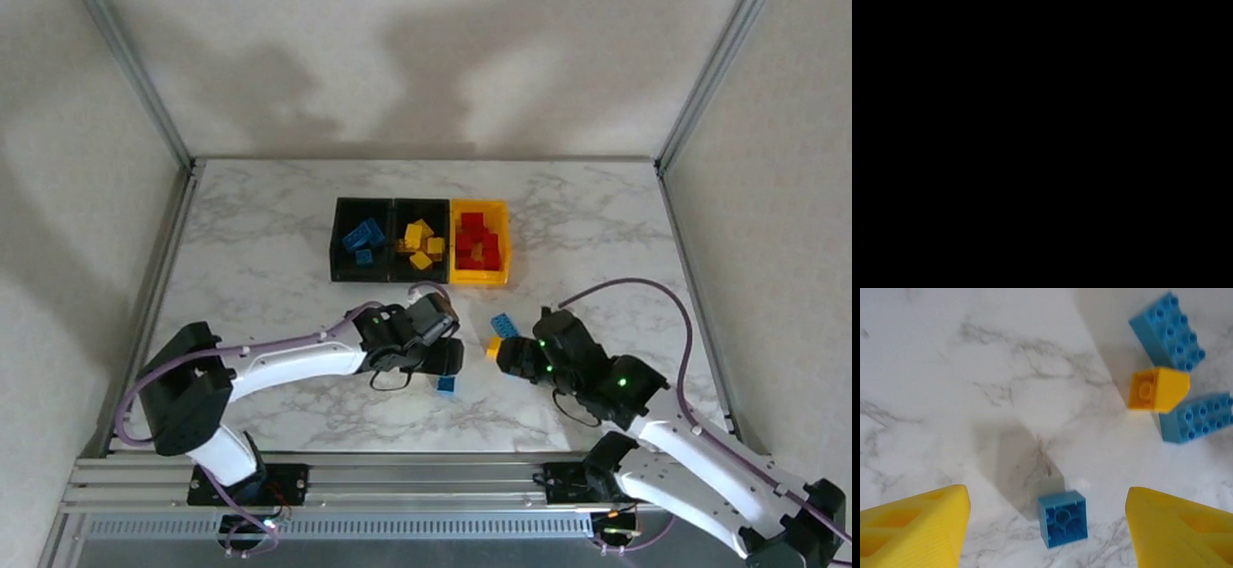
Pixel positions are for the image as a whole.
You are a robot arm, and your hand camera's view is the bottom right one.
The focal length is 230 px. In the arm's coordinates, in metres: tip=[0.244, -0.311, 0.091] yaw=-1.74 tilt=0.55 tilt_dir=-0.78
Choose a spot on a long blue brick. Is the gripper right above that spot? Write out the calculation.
Long blue brick: at (1198, 418)
Spot straight below the gripper: (1013, 459)
Error right in the image ≈ 0.154 m
Error up in the image ≈ 0.030 m
Image right, in the arm's axes = (cos(yaw), sin(yaw)) = (cos(-1.74), sin(-1.74)) = (-0.168, -0.986)
Image up, in the arm's axes = (-sin(yaw), cos(yaw)) = (0.986, -0.168)
Move = error right · image right + error up · image up = 0.154 · (-0.168, -0.986) + 0.030 · (0.986, -0.168) = (0.004, -0.157) m
Goal = tip + move = (0.244, -0.311) + (0.004, -0.157) = (0.248, -0.468) m
Length of the move = √(0.004² + (-0.157)²) = 0.157 m
Lined up (within 0.02 m)? 0.157 ≥ 0.02, so no
